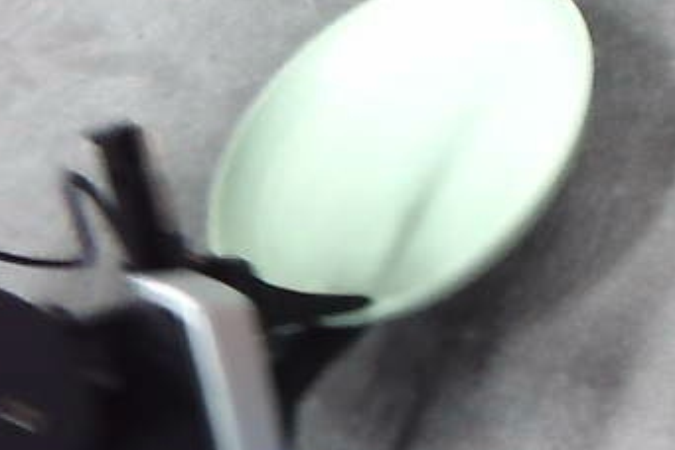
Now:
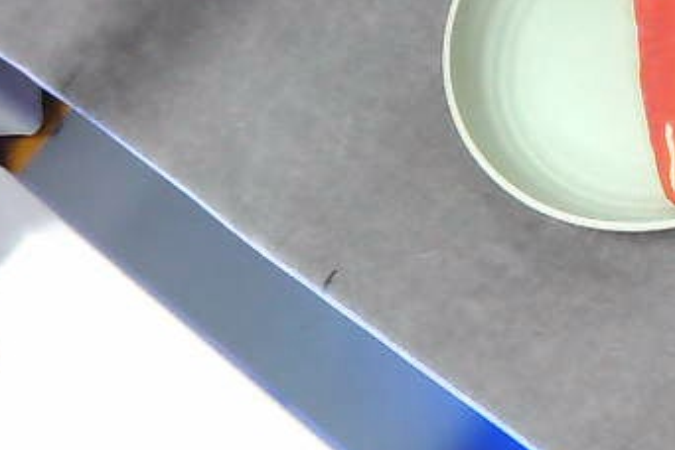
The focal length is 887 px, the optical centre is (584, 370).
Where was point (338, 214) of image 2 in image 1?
hidden
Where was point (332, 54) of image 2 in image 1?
hidden
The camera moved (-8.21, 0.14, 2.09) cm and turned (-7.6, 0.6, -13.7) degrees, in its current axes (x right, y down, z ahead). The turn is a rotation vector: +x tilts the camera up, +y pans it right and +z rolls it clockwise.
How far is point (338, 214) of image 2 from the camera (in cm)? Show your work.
Same point in image 1: hidden, so can't triangulate
Depth by eye ≈ 42.7 cm
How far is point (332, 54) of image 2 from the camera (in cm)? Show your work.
Same point in image 1: hidden, so can't triangulate
Depth by eye ≈ 45.4 cm
